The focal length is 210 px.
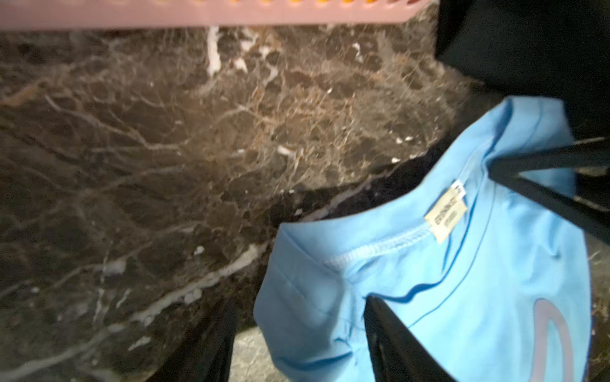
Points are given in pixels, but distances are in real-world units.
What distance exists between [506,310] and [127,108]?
0.864 ft

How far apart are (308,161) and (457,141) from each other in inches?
3.86

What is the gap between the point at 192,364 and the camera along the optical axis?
6.1cm

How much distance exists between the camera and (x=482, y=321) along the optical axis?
0.483ft

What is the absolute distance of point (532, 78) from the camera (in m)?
0.172

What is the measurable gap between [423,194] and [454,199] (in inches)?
1.03

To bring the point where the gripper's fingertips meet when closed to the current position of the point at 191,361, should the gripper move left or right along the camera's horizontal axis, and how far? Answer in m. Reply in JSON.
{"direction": "left", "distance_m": 0.031}

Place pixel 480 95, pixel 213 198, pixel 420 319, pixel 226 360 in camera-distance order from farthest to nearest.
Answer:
pixel 480 95 → pixel 420 319 → pixel 213 198 → pixel 226 360

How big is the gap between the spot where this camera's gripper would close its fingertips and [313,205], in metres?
0.051

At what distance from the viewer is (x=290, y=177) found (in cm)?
12.3

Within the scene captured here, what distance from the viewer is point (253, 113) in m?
0.117

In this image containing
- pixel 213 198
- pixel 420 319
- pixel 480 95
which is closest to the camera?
pixel 213 198

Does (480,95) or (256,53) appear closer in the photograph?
(256,53)

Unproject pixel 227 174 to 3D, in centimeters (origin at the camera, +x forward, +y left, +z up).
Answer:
(11.2, 3.9, 0.6)

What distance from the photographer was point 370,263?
0.116 metres

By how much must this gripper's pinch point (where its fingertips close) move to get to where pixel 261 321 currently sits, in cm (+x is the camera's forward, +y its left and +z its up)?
(0.3, 1.8, -0.8)

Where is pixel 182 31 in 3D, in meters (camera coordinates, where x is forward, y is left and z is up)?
(0.107, 0.059, 0.073)

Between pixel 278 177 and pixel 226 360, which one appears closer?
pixel 226 360

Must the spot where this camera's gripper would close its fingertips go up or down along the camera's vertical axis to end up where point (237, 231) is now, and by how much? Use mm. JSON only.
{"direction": "up", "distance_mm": 28}

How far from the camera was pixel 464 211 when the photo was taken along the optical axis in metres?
0.139

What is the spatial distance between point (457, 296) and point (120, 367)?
19.1cm

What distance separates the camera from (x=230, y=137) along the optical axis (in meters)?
0.113

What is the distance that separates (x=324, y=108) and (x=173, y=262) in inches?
4.44

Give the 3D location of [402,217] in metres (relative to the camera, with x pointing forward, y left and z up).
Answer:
(0.120, -0.057, -0.016)

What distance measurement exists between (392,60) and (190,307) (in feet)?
0.610

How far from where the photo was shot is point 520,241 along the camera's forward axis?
0.160 m
